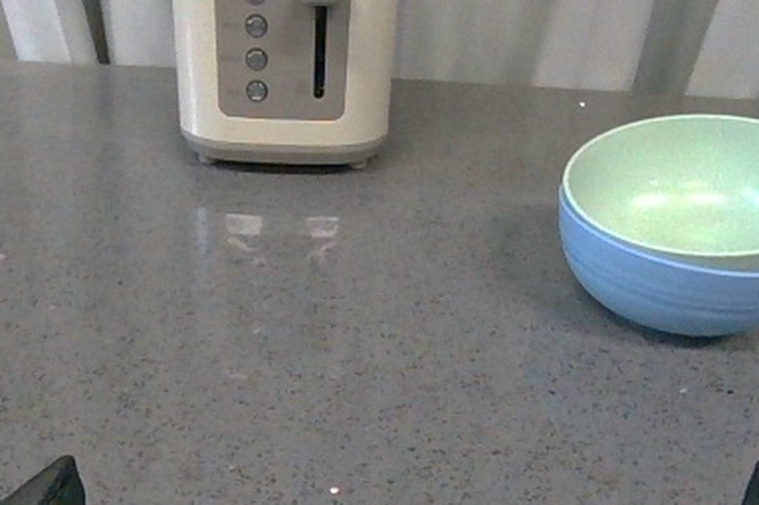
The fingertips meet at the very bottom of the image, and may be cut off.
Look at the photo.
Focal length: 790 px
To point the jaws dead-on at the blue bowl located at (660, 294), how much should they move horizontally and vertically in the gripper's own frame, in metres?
The in-plane displacement from the gripper axis to the blue bowl located at (660, 294) amounts to 0.149 m right and 0.108 m down.

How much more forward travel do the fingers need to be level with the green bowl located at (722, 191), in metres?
Something like 0.355 m.

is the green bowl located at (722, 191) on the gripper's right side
yes

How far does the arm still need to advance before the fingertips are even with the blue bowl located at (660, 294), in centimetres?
Something like 25.5 cm.

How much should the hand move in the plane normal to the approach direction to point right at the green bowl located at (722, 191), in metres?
The gripper should go 0.218 m right and 0.094 m down.

